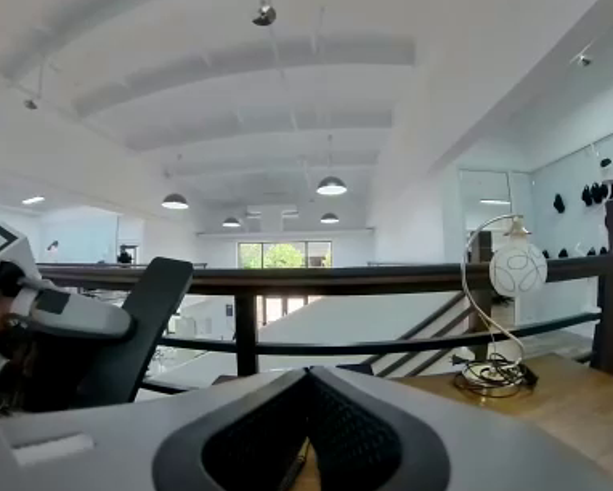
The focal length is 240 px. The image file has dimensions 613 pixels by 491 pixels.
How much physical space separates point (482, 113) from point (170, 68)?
3954mm

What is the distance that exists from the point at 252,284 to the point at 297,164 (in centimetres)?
511.0

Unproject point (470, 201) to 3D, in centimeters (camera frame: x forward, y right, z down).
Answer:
(334.5, 258.1, -71.1)

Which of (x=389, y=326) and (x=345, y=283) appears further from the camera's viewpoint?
(x=389, y=326)

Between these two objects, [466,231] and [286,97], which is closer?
[466,231]

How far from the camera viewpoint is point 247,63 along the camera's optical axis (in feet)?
9.73

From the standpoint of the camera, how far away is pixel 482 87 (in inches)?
64.36

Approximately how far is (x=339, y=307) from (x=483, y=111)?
7.368 feet

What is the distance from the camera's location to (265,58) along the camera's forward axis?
2.90m

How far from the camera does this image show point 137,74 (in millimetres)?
2791

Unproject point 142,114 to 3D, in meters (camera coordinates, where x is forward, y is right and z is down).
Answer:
(3.604, -2.956, -2.364)

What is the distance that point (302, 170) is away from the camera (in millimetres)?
5631

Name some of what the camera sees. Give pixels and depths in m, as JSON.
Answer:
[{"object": "lamp", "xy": [519, 271], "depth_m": 0.450}]

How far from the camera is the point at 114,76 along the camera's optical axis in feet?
8.78

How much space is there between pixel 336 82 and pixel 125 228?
19.171 feet

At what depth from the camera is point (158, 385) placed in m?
0.73

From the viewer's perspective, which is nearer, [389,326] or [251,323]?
[251,323]

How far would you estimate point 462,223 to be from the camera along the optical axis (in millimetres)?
3113
